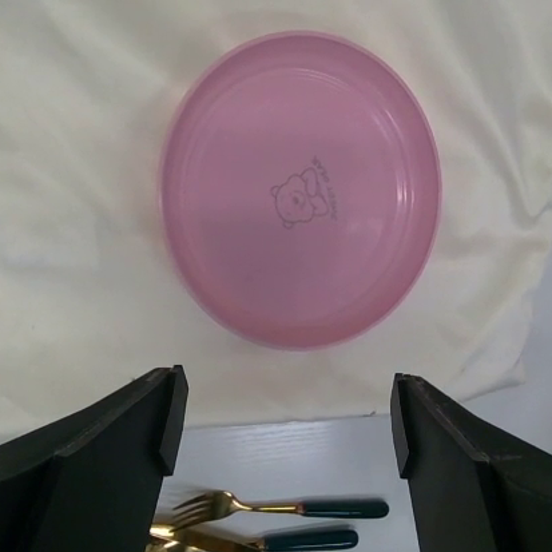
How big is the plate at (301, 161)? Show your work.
True size ≈ 20.1 cm
Edge pixels: (300, 32), (300, 349)
Apparent size = 349 - 32 = 317 px
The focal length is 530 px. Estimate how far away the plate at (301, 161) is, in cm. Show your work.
Depth = focal length · true size / apparent size = 530 · 20.1 / 317 = 33.6 cm
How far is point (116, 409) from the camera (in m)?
0.11
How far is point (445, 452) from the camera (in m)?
0.10
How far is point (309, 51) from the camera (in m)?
0.33
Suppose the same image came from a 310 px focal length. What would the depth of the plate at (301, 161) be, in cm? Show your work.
Depth = focal length · true size / apparent size = 310 · 20.1 / 317 = 19.7 cm
